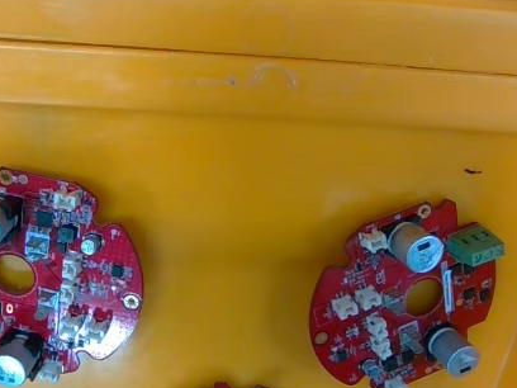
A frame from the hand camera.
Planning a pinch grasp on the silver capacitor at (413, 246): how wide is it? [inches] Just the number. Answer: 0.8
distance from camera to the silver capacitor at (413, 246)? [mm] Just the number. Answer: 189
